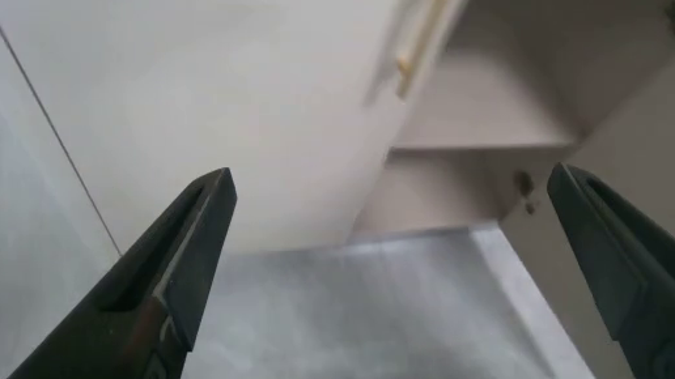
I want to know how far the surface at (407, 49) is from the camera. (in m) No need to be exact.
0.46 m.
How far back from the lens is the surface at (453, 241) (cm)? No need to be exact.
107 cm.
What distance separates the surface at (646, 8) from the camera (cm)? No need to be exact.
59 cm.
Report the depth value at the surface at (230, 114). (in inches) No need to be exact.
20 in.
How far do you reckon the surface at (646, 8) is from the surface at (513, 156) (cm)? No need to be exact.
37 cm.
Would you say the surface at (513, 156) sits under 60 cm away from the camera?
No.
